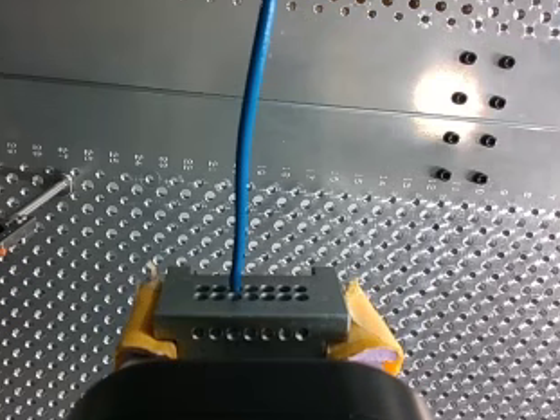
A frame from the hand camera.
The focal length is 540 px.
By my estimate, point <81, 168> is 43.0cm from the camera.
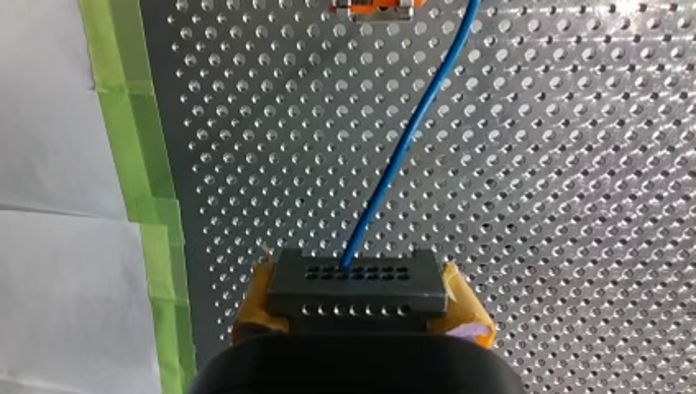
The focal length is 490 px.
By my estimate, point <557, 135> is 38.3cm from the camera.
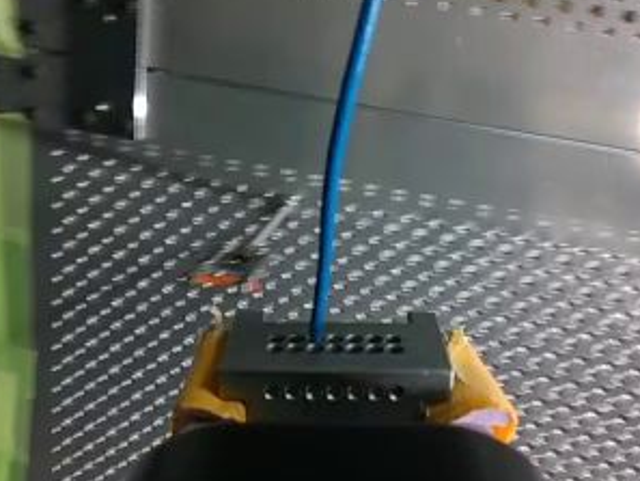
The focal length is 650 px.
By my estimate, point <399, 156> is 44.8cm from the camera.
